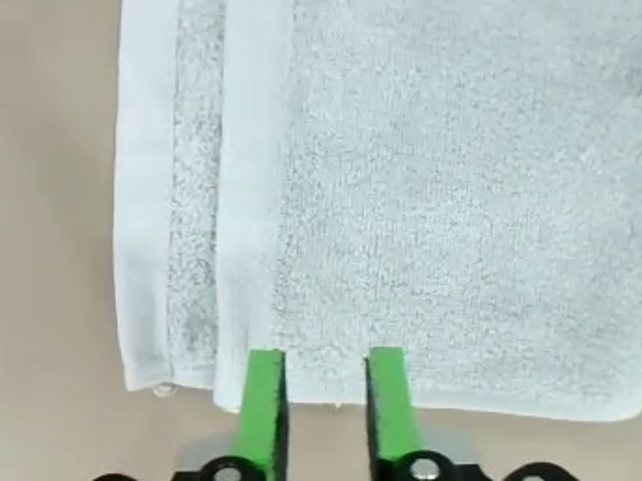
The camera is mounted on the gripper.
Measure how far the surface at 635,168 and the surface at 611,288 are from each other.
42 millimetres.
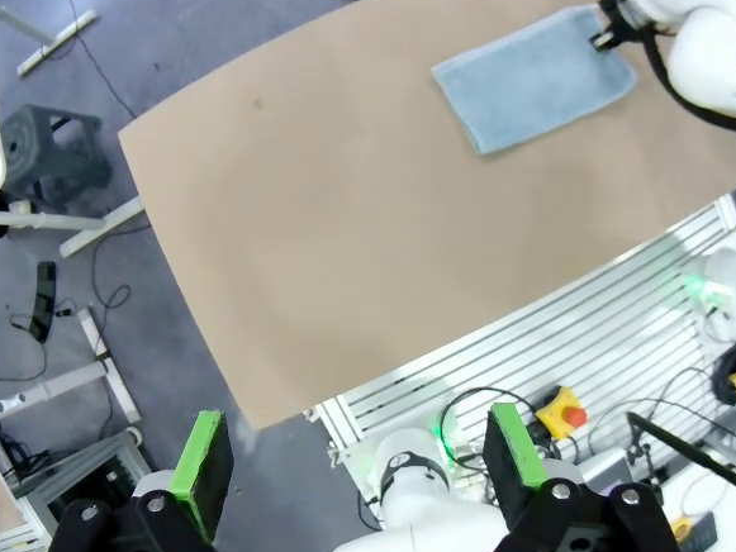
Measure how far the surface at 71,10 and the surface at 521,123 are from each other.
2200 millimetres.
